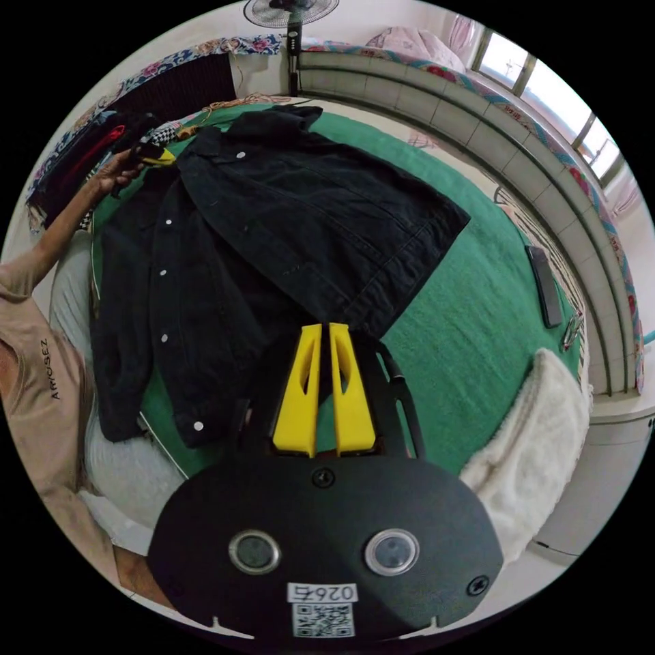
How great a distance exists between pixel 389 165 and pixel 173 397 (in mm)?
415

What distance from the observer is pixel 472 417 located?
0.165 metres

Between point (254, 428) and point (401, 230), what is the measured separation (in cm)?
23.3

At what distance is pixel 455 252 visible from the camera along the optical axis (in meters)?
0.210

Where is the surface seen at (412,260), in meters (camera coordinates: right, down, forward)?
(0.094, -0.077, 0.191)

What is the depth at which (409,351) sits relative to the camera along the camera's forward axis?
0.576ft

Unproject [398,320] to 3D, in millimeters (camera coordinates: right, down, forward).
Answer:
(71, -10, 182)

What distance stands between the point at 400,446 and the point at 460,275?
232 mm

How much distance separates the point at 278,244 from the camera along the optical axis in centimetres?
18.7

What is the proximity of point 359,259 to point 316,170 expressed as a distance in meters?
0.170

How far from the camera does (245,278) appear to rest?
179mm

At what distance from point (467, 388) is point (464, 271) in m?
0.146

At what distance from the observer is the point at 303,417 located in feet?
0.220

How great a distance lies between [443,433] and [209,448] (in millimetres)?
236

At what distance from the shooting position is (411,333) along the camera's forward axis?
0.180 m

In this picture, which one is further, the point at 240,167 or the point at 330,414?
the point at 240,167

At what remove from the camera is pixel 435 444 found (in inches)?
6.18

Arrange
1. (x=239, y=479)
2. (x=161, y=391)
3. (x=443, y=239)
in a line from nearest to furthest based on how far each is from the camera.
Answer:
1. (x=239, y=479)
2. (x=161, y=391)
3. (x=443, y=239)

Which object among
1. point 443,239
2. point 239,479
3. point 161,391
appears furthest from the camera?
point 443,239

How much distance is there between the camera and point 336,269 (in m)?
0.183

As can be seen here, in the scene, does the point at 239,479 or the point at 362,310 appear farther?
the point at 362,310

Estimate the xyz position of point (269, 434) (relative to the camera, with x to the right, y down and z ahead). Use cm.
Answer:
(-2.1, 3.7, 6.0)

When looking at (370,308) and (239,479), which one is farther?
(370,308)
